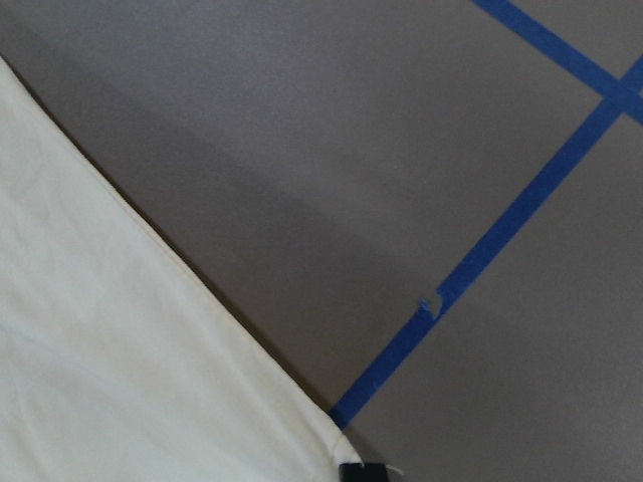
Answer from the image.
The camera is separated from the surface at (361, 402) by 215 millimeters.
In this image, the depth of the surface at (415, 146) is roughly 219 millimeters.
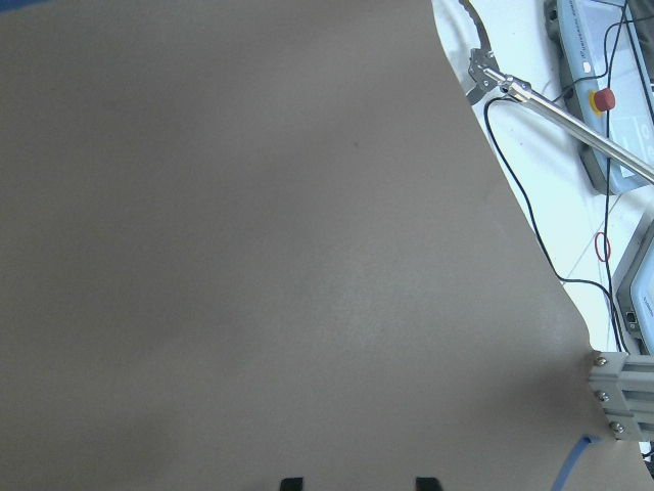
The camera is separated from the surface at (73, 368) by 176 millimeters.
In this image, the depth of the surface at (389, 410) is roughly 259 millimeters.
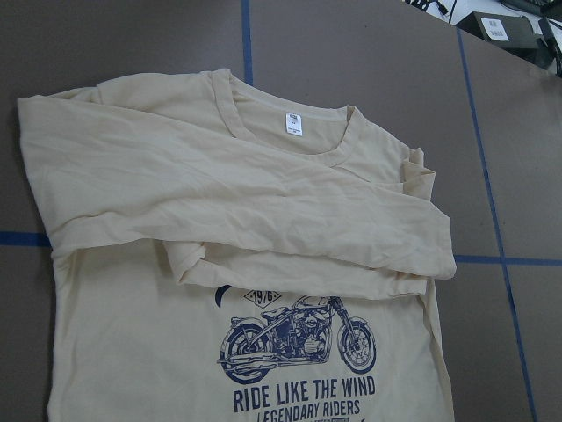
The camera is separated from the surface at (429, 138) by 564 millimeters.
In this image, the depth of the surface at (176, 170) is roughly 368 millimeters.
